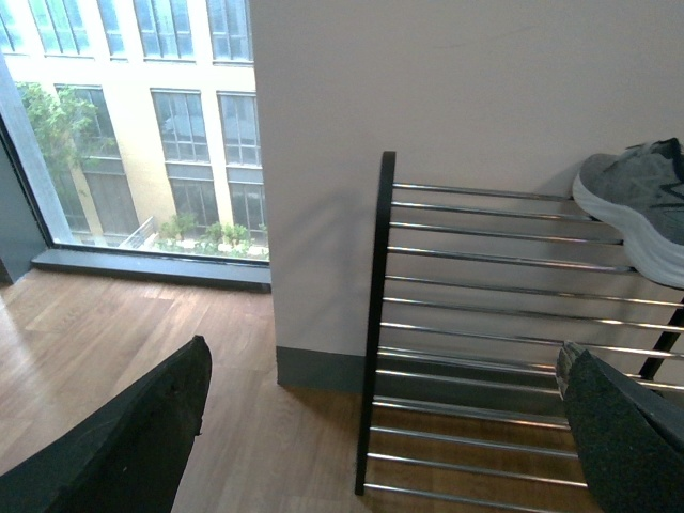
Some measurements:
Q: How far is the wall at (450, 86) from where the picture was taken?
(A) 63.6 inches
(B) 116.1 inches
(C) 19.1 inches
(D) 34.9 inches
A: (C) 19.1 inches
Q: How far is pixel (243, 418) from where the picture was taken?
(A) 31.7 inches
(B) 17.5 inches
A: (A) 31.7 inches
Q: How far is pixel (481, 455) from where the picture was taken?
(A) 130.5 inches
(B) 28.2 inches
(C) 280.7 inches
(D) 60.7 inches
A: (B) 28.2 inches
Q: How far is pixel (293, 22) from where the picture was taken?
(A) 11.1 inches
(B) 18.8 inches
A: (B) 18.8 inches
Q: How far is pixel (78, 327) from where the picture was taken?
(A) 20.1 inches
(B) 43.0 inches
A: (B) 43.0 inches
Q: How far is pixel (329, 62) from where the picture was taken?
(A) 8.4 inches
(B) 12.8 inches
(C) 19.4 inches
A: (C) 19.4 inches
